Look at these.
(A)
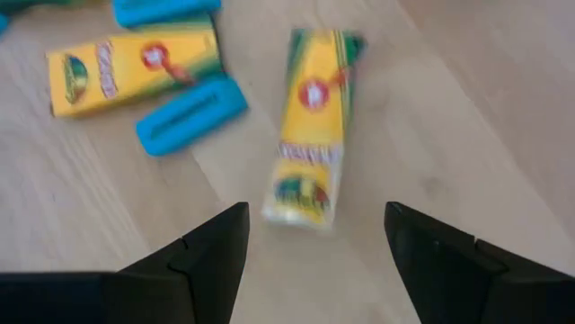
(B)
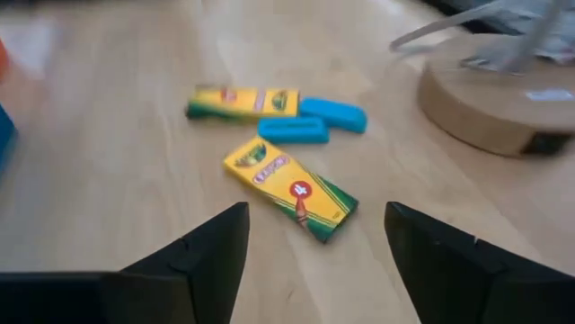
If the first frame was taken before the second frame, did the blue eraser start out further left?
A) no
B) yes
B)

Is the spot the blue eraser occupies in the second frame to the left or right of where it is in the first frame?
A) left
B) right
B)

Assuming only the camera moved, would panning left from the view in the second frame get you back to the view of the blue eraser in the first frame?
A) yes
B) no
B)

